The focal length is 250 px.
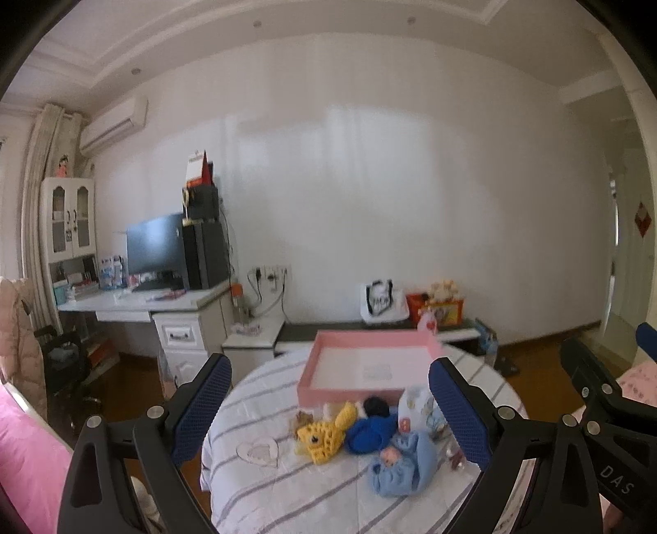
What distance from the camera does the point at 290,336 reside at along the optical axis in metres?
1.455

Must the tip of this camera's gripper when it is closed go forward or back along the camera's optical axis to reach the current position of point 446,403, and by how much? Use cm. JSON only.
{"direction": "back", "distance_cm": 4.1}

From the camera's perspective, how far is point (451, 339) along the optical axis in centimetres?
132.3

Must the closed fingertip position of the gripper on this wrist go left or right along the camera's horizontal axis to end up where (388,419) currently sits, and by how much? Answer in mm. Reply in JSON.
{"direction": "right", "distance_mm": 86}

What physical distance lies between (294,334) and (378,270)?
0.634 m

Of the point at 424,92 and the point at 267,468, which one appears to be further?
the point at 424,92

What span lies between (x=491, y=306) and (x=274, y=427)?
1.722m

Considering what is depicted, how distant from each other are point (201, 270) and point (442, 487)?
4.442 feet

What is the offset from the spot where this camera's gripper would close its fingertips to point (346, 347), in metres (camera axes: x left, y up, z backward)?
(-0.044, -0.117, -0.515)

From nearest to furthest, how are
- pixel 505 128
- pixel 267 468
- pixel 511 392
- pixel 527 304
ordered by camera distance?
pixel 267 468
pixel 511 392
pixel 505 128
pixel 527 304

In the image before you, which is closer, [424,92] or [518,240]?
[424,92]

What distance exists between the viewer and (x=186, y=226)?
117.1 cm

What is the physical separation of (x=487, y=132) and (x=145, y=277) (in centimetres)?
266.5

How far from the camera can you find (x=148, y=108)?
1315 millimetres

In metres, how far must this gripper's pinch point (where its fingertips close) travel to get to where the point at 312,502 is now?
0.260

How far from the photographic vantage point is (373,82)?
1251 millimetres

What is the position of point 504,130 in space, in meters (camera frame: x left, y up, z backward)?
(-1.256, 1.132, -1.260)

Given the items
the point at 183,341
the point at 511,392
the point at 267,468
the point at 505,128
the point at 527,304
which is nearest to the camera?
the point at 267,468

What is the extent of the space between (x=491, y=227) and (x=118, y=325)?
10.110 feet

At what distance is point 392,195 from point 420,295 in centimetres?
64.0

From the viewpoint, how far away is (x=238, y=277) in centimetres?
158.3

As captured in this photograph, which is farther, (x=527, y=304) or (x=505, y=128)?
(x=527, y=304)

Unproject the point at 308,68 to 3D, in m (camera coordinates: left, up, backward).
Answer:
(0.143, 1.453, -1.243)

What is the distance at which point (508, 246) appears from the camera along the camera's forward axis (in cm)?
146.6

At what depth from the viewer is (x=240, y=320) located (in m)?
1.511

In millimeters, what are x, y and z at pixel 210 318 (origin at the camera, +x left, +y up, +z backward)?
(593, -151, -1186)

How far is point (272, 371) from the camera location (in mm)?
564
